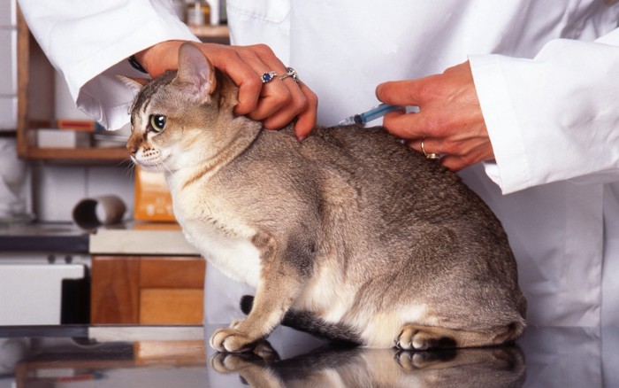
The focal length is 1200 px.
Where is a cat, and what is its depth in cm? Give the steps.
Location: (324, 224)
Edge pixels: (130, 111), (523, 330)
Apparent span = sqrt((523 - 130)^2 + (330 - 111)^2) = 450 px
Real span ≈ 40.8 cm
Depth = focal length * real span / apparent span = 1200 * 40.8 / 450 = 108.8 cm
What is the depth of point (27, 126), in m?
2.206
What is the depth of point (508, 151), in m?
1.034
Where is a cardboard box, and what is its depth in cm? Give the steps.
Location: (152, 197)
Edge pixels: (139, 167), (159, 221)
Apparent span = sqrt((159 - 139)^2 + (221 - 167)^2) = 58 px
Real span ≈ 10.2 cm
Depth = focal length * real span / apparent span = 1200 * 10.2 / 58 = 211.0 cm
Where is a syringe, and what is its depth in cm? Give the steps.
Location: (370, 114)
Edge pixels: (338, 124), (401, 106)
Apparent span = sqrt((401 - 338)^2 + (124 - 106)^2) = 66 px
Real span ≈ 6.4 cm
Depth = focal length * real span / apparent span = 1200 * 6.4 / 66 = 116.4 cm
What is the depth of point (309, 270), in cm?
105.6
